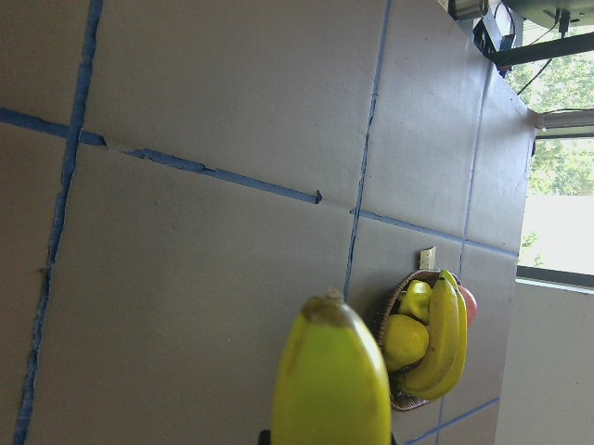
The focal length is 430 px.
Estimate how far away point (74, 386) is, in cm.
35.5
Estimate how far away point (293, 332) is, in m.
0.14
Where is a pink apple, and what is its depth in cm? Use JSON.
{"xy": [471, 301], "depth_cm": 75.6}
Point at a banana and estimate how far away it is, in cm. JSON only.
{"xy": [332, 389], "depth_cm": 12.6}
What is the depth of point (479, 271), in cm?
100.3
